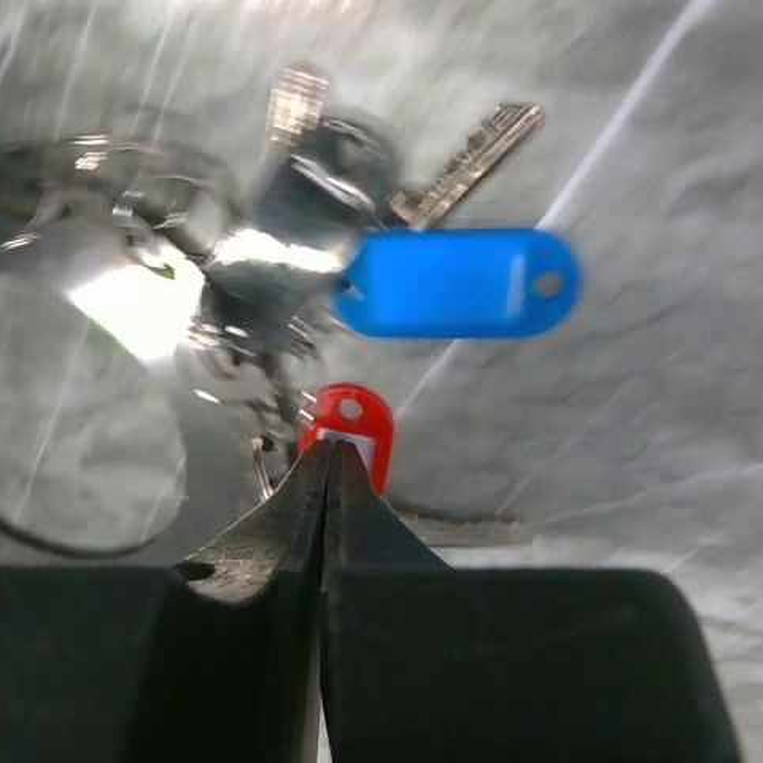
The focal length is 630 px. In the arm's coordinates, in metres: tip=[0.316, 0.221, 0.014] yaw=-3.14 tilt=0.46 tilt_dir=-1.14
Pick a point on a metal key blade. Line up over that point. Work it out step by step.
Metal key blade: pixel (477, 148)
Spot straight below the gripper: (333, 450)
Gap right in the picture ≈ 0.029 m
Gap up in the picture ≈ 0.070 m
Picture right, in the arm's axes = (cos(yaw), sin(yaw)) = (cos(-3.14), sin(-3.14)) = (-1.000, -0.002)
Picture up, in the arm's axes = (-sin(yaw), cos(yaw)) = (0.002, -1.000)
Move = gap right × picture right + gap up × picture up = 0.029 × (-1.000, -0.002) + 0.070 × (0.002, -1.000) = (-0.029, -0.070) m
Target = tip + move = (0.316, 0.221) + (-0.029, -0.070) = (0.287, 0.151) m
Distance to move = √((-0.029)² + (-0.070)²) = 0.076 m
Lined up to begin with (within 0.02 m)? 0.076 ≥ 0.02, so no
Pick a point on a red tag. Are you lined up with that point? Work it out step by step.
Red tag: pixel (350, 422)
Spot straight below the gripper: (333, 450)
Gap right in the picture ≈ 0.005 m
Gap up in the picture ≈ 0.009 m
Picture right, in the arm's axes = (cos(yaw), sin(yaw)) = (cos(-3.14), sin(-3.14)) = (-1.000, -0.002)
Picture up, in the arm's axes = (-sin(yaw), cos(yaw)) = (0.002, -1.000)
Move = gap right × picture right + gap up × picture up = 0.005 × (-1.000, -0.002) + 0.009 × (0.002, -1.000) = (-0.005, -0.009) m
Target = tip + move = (0.316, 0.221) + (-0.005, -0.009) = (0.311, 0.212) m
Distance to move = √((-0.005)² + (-0.009)²) = 0.010 m
Lined up (within 0.02 m)? 0.010 < 0.02, so yes
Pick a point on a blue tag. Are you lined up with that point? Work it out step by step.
Blue tag: pixel (457, 282)
Spot straight below the gripper: (333, 450)
Gap right in the picture ≈ 0.027 m
Gap up in the picture ≈ 0.047 m
Picture right, in the arm's axes = (cos(yaw), sin(yaw)) = (cos(-3.14), sin(-3.14)) = (-1.000, -0.002)
Picture up, in the arm's axes = (-sin(yaw), cos(yaw)) = (0.002, -1.000)
Move = gap right × picture right + gap up × picture up = 0.027 × (-1.000, -0.002) + 0.047 × (0.002, -1.000) = (-0.027, -0.047) m
Target = tip + move = (0.316, 0.221) + (-0.027, -0.047) = (0.289, 0.174) m
Distance to move = √((-0.027)² + (-0.047)²) = 0.054 m
Lined up (within 0.02 m)? 0.054 ≥ 0.02, so no
